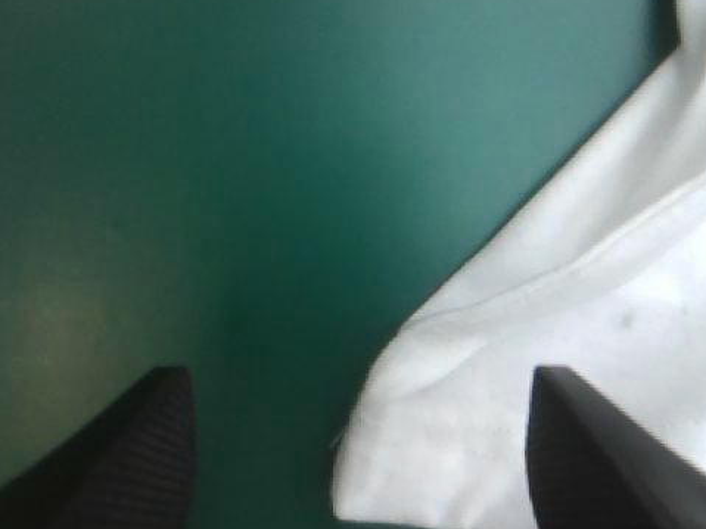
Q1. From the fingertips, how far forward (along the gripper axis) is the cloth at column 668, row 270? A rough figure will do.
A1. The forward distance from the fingertips along the tool axis to the cloth at column 668, row 270 is 5 cm.

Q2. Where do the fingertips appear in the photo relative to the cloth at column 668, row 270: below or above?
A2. In the photo, the fingertips are below the cloth at column 668, row 270.

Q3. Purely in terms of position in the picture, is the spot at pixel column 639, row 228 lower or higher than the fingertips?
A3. In the picture, the spot at pixel column 639, row 228 appears higher than the fingertips.

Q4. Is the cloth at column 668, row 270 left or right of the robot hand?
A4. For alignment with the cloth at column 668, row 270, the direction of travel is right.

